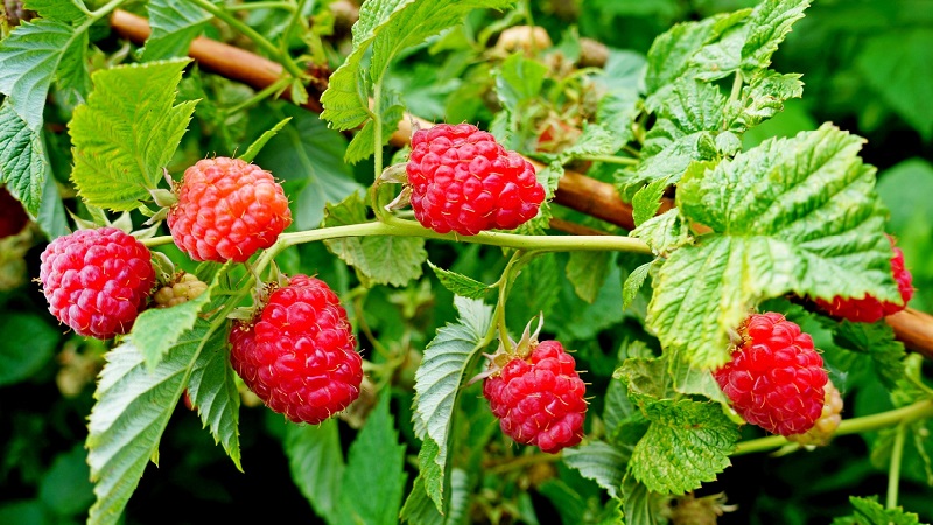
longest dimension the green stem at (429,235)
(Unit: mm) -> 89
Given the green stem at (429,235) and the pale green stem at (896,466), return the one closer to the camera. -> green stem
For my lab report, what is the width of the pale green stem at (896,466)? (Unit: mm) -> 2
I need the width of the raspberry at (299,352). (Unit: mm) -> 21
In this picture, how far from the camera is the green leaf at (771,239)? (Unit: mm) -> 200
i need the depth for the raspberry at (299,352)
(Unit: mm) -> 222
